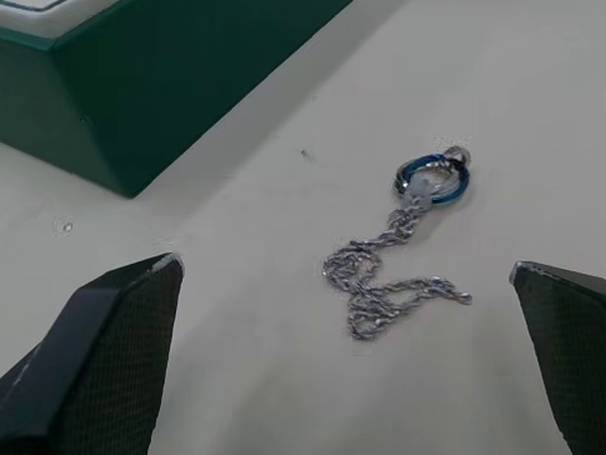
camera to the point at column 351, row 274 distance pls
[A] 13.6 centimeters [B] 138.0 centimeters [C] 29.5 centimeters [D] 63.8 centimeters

[A]

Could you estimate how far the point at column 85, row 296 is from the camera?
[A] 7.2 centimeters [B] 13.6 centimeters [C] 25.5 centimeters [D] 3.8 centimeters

[A]

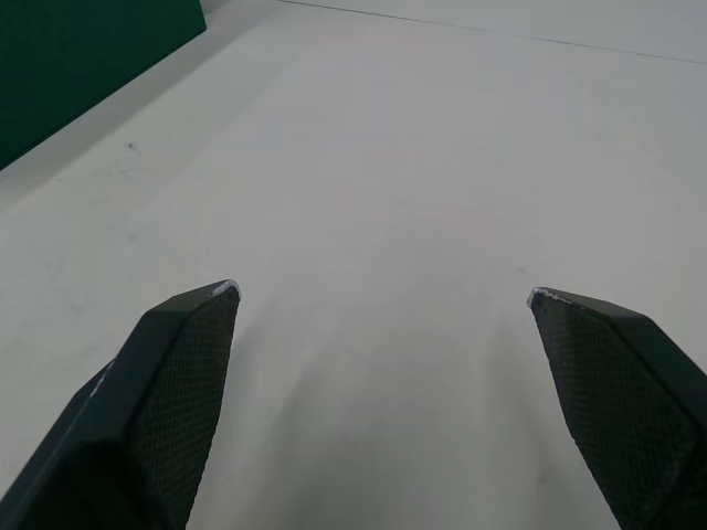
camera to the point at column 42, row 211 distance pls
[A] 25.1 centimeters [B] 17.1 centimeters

[B]

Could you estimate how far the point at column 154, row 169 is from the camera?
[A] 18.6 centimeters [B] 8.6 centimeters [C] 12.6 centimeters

[A]

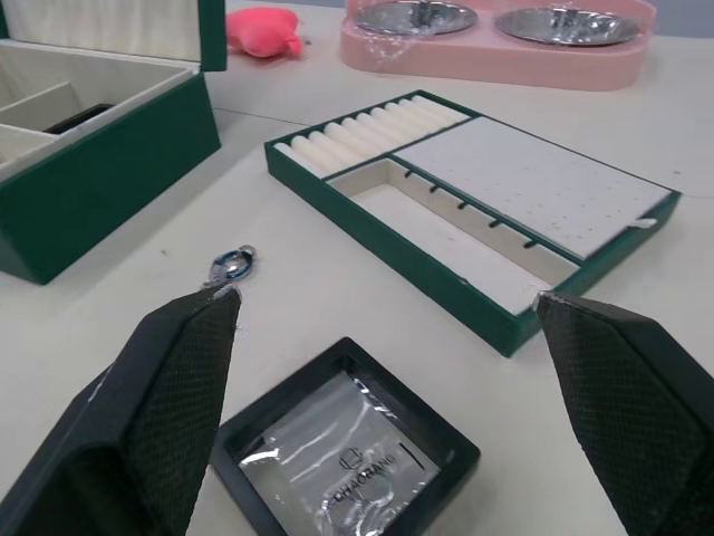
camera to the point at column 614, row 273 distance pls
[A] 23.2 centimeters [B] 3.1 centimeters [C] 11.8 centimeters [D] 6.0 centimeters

[A]

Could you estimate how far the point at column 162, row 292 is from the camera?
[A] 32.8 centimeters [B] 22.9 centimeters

[B]

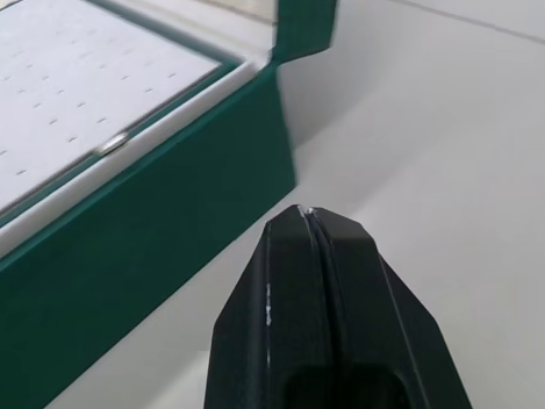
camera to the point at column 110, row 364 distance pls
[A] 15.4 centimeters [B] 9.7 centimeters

[A]

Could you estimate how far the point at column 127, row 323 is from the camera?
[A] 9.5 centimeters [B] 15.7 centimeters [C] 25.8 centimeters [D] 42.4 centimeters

[B]

